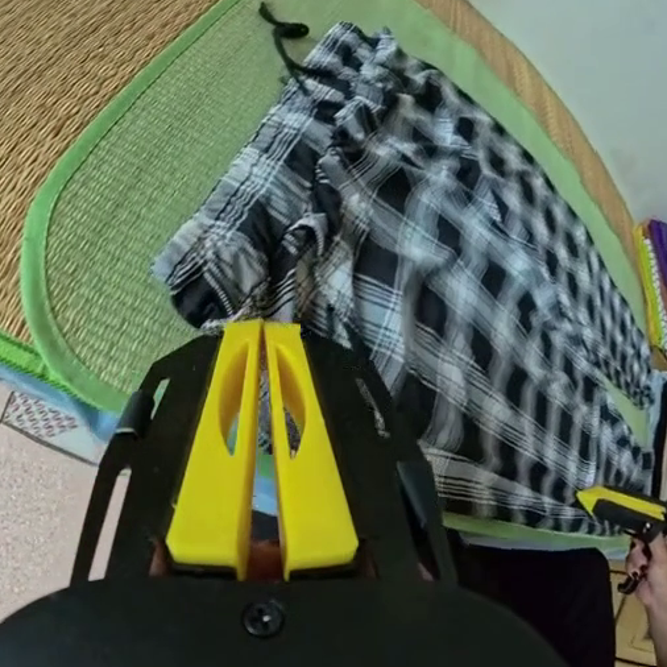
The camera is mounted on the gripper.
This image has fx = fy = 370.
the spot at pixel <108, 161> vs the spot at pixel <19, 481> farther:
the spot at pixel <19, 481>
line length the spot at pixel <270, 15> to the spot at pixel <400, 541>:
39.7 cm
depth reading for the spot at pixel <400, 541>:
6.5 cm
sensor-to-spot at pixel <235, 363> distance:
10.2 cm
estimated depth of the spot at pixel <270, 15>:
26.8 cm
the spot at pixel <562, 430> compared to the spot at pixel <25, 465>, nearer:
the spot at pixel <562, 430>
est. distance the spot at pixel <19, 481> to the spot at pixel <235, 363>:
64.4 cm
